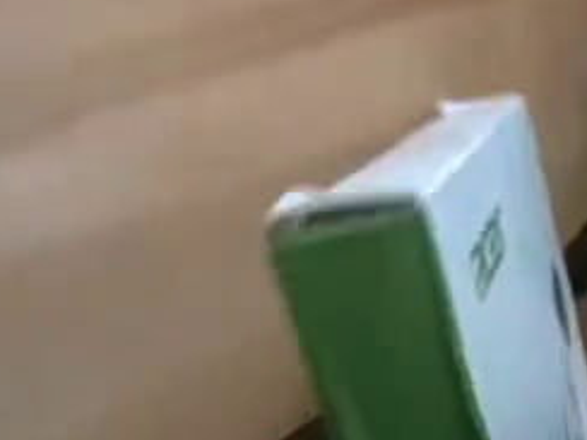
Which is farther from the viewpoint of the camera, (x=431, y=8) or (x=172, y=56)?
(x=431, y=8)

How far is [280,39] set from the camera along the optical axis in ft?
0.419

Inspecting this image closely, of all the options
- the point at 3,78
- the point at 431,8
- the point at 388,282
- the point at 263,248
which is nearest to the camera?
the point at 388,282

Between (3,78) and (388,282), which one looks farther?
(3,78)

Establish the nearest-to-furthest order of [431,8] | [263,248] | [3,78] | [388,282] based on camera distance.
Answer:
[388,282] < [3,78] < [263,248] < [431,8]

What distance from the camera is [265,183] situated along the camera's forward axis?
4.91 inches

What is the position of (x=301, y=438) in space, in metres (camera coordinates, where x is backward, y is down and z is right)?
(-0.086, 0.024, 0.001)

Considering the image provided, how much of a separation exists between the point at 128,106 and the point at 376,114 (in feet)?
0.148

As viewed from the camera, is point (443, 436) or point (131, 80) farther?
point (131, 80)

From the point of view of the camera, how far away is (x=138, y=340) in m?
0.111

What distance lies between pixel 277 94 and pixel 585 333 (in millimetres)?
93

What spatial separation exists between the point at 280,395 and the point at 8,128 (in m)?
0.054

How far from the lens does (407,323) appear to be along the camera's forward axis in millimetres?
67

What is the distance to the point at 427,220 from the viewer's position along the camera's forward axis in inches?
2.56

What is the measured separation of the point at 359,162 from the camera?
13.6cm

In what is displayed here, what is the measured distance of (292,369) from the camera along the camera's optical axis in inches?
4.94

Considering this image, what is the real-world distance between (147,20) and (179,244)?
31 millimetres

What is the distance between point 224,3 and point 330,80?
21mm

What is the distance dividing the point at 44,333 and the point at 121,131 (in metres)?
0.028

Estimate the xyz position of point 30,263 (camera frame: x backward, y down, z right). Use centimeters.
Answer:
(-10.4, 0.6, -3.1)

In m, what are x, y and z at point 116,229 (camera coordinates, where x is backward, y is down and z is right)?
(-0.110, 0.002, -0.023)

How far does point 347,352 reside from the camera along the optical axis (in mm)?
69

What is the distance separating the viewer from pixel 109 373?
0.357 ft
